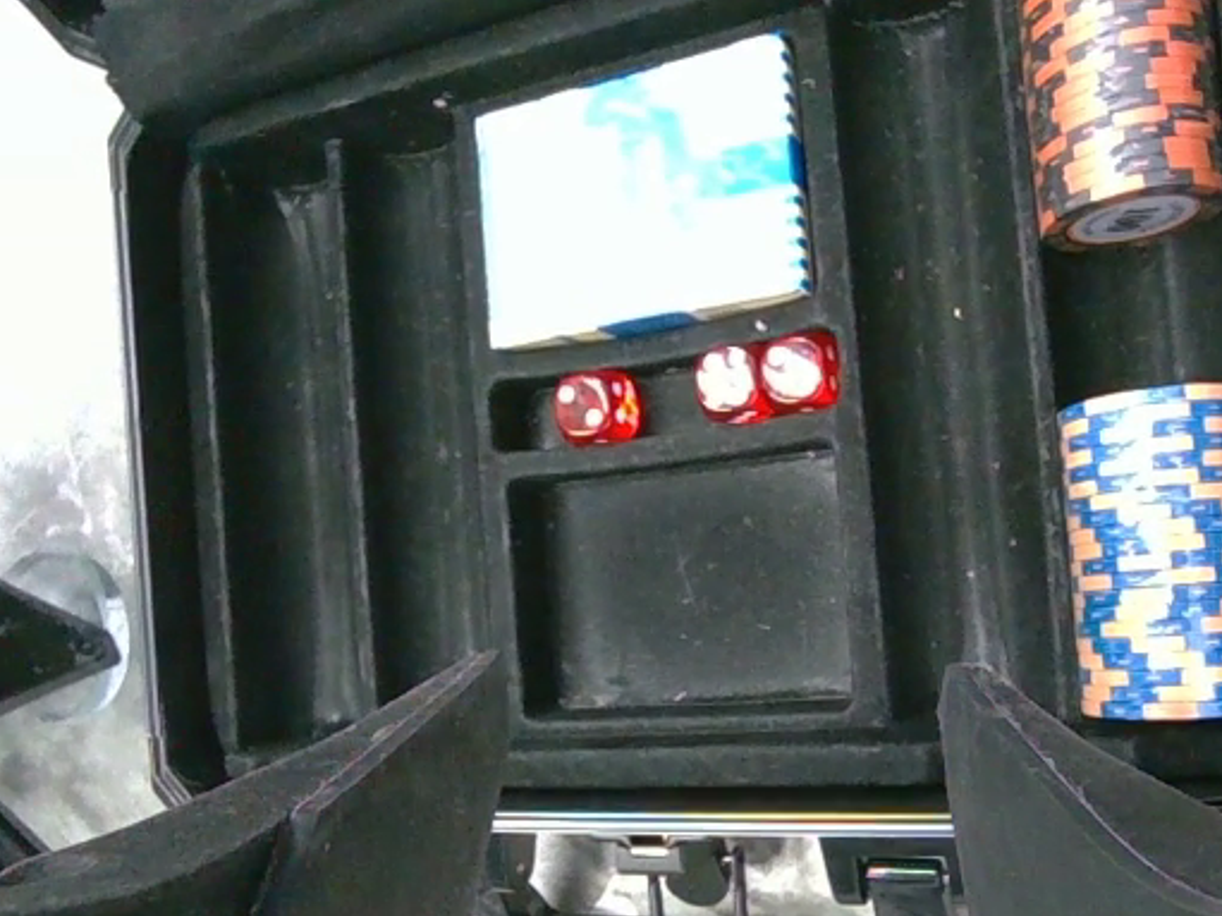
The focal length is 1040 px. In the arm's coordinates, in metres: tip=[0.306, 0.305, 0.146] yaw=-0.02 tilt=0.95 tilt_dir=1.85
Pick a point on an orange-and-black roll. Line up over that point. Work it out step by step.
Orange-and-black roll: pixel (1117, 37)
Going straight down, the gripper lands at: (908, 637)
Gap right in the image ≈ 0.050 m
Gap up in the image ≈ 0.124 m
Image right, in the arm's axes = (cos(yaw), sin(yaw)) = (cos(-0.02), sin(-0.02)) = (1.000, -0.020)
Image up, in the arm's axes = (-sin(yaw), cos(yaw)) = (0.020, 1.000)
Move = gap right × image right + gap up × image up = 0.050 × (1.000, -0.020) + 0.124 × (0.020, 1.000) = (0.052, 0.123) m
Target = tip + move = (0.306, 0.305) + (0.052, 0.123) = (0.358, 0.428) m
Length of the move = √(0.052² + 0.123²) = 0.134 m
Lined up to begin with (within 0.02 m)? 0.134 ≥ 0.02, so no
